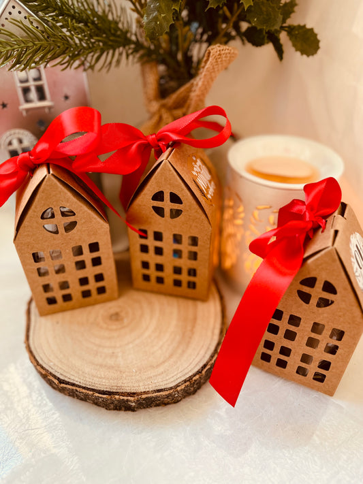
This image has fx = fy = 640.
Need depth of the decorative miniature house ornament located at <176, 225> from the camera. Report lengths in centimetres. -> 46.4
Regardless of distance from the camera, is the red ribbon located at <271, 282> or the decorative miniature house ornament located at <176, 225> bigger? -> red ribbon
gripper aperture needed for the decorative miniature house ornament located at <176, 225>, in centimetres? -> 6.7
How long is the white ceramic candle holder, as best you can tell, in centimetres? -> 11.5
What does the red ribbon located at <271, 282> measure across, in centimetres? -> 2.3
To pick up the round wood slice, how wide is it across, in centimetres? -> 14.0
